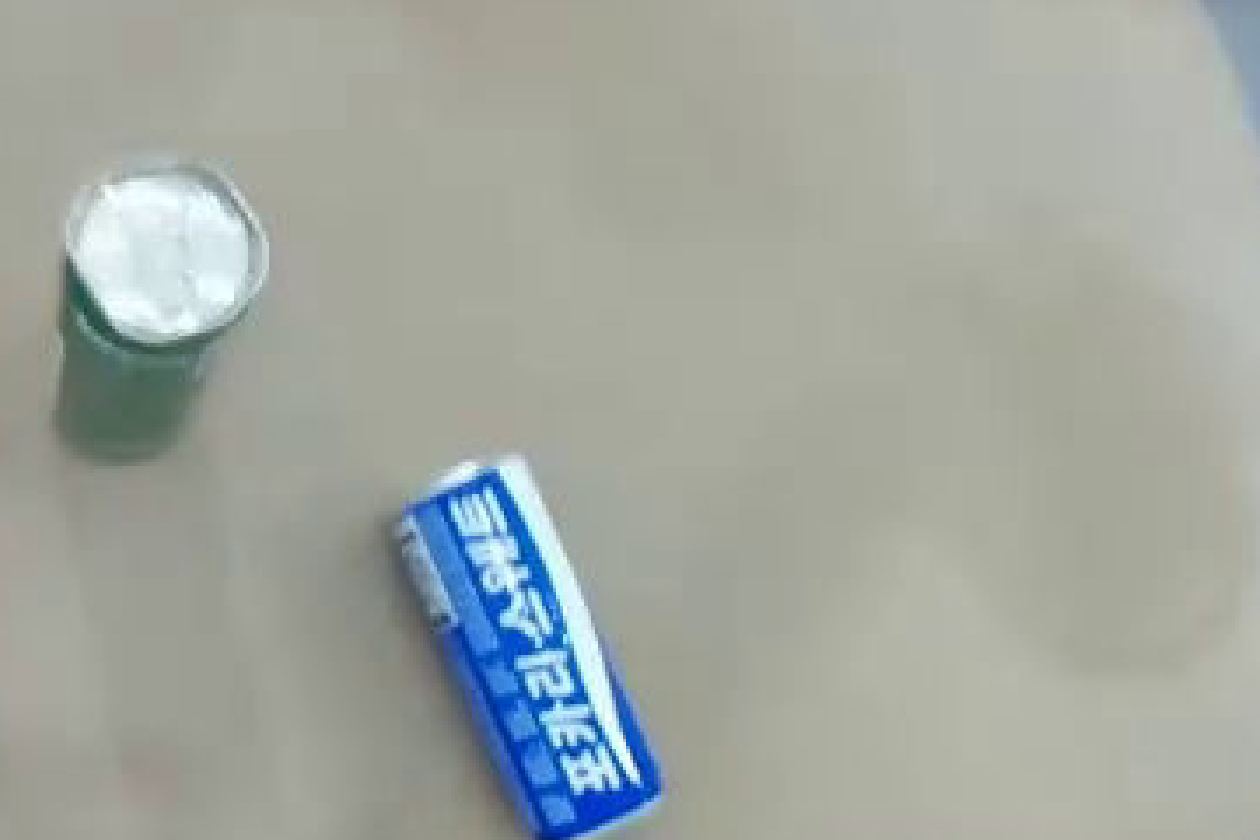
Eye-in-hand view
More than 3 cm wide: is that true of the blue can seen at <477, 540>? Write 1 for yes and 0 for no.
1

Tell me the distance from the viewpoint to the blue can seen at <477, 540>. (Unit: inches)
16.6 in.

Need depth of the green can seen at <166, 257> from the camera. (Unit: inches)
12.6 in.

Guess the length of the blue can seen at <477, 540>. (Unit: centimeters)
13.1 cm.

